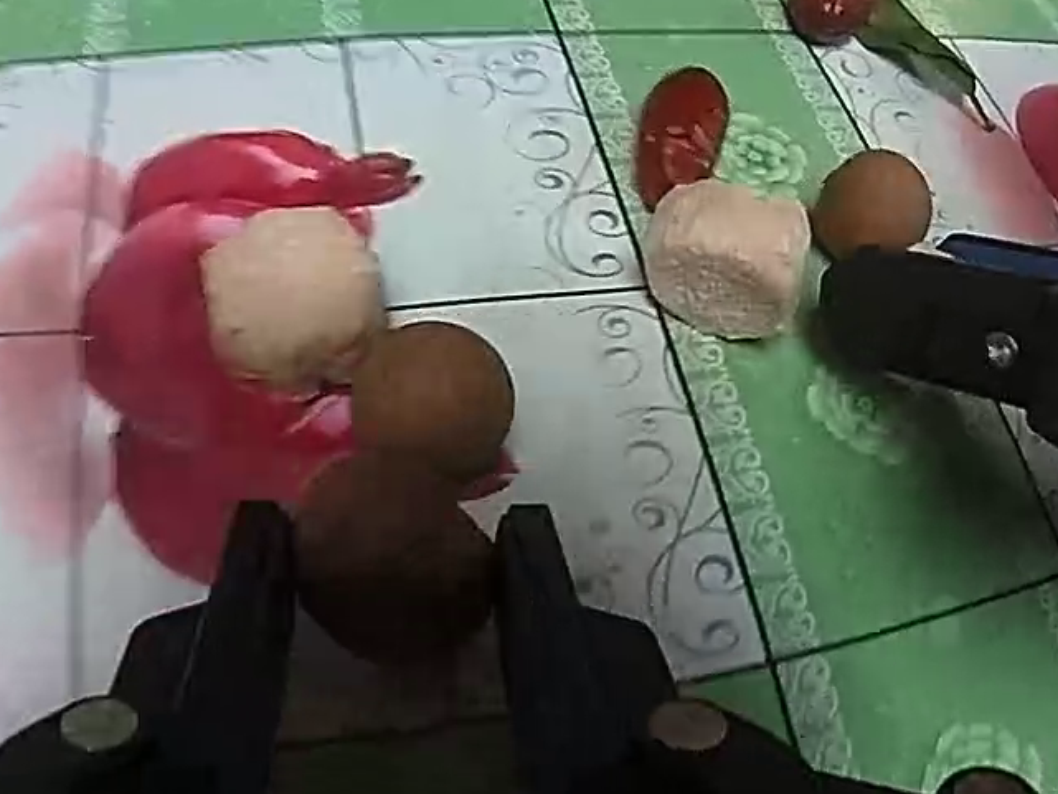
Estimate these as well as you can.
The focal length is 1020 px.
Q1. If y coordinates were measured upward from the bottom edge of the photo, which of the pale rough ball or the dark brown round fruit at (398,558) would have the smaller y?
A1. The dark brown round fruit

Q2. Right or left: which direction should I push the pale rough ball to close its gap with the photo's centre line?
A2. Right

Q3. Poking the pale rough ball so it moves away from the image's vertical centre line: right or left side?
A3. Right

